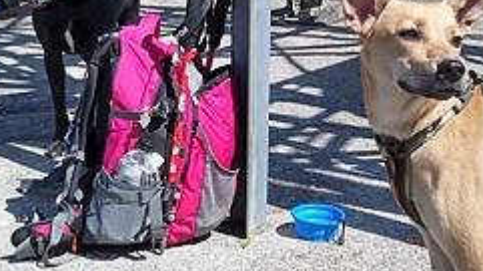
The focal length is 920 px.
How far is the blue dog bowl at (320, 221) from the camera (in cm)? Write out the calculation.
Endpoints: (291, 223), (345, 223)
Real size ≈ 26.8 cm
Size in pixels = 345 − 291 = 54 px
Distance = focal length × real size / size in pixels = 920 × 26.8 / 54 = 456.6 cm
